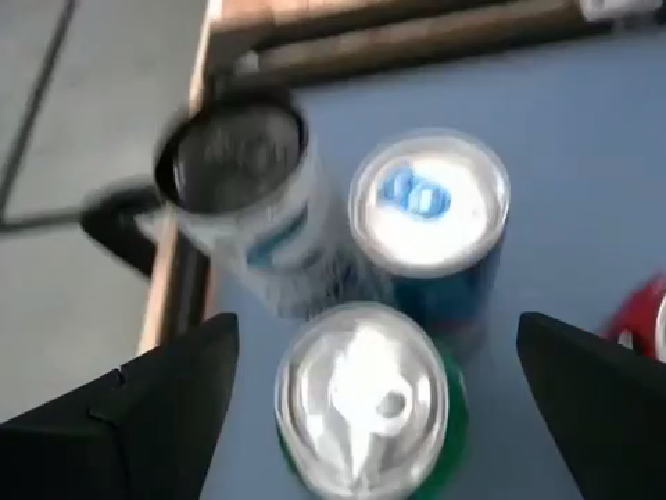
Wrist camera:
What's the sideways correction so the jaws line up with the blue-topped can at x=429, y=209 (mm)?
19 millimetres to the right.
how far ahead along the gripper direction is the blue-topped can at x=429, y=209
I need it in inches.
Estimated 1.7 inches.
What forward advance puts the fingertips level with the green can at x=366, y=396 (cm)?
About 1.4 centimetres along the axis.
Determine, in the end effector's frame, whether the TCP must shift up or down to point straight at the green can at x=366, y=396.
It's down.
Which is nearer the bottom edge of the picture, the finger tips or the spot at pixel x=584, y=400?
The spot at pixel x=584, y=400 is nearer the bottom of the picture than the finger tips.
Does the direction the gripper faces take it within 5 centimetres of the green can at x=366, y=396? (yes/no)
yes
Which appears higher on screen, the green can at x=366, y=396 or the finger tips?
The finger tips are higher in the photo.
